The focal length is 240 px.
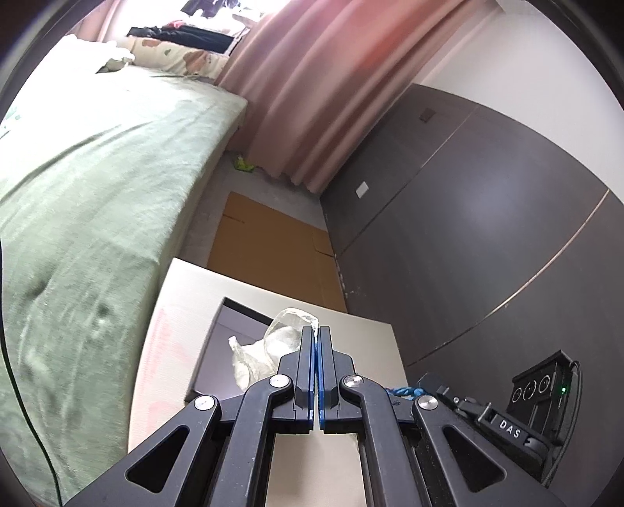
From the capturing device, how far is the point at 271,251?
1.113 metres

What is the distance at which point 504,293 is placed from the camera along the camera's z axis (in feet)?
1.779

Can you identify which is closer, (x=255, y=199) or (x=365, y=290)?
(x=365, y=290)

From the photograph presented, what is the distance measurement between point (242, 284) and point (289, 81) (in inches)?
52.07

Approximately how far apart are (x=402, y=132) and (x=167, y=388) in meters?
1.493

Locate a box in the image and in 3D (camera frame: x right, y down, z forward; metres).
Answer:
(218,343), at (-0.099, 0.074, 0.227)

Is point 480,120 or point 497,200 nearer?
point 497,200

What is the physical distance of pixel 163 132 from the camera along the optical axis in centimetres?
47.4

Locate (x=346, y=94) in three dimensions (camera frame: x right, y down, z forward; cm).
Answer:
(19.5, -107.5, 116.2)

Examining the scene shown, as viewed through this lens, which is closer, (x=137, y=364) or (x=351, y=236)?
(x=137, y=364)

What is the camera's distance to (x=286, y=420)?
2.60 inches

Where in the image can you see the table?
(370, 335)

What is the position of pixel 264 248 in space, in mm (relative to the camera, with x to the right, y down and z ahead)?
(-233, -107, 1099)

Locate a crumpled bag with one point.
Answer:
[273,343]

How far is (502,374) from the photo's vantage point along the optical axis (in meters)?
0.467

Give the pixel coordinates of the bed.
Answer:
[98, 194]

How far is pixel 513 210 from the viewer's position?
563 mm

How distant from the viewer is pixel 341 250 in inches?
53.10

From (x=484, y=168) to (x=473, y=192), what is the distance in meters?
0.119

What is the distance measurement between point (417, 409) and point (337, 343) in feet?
1.072

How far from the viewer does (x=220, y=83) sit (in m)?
1.037
